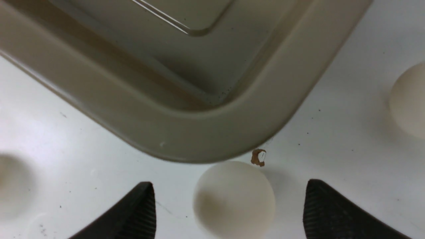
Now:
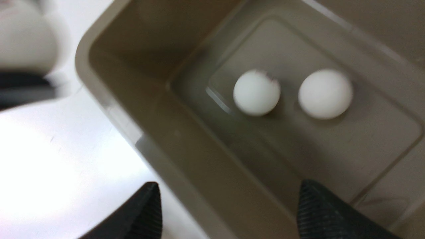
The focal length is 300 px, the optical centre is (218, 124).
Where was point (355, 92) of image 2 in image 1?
out of view
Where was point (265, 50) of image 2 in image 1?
out of view
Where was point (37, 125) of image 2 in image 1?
out of view
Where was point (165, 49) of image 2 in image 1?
out of view
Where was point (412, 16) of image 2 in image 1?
out of view
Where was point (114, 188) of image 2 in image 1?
out of view
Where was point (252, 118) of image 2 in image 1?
out of view
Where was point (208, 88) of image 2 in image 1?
out of view
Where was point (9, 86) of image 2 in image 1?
moved
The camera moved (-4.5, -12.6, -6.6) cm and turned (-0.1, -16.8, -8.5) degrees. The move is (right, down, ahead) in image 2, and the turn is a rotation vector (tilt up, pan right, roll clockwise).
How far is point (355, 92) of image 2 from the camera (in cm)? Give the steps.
Match in image 1: out of view, so can't triangulate
Depth by eye ≈ 26.3 cm
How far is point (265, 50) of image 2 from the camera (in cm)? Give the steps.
Match in image 1: out of view, so can't triangulate
Depth by eye ≈ 29.7 cm
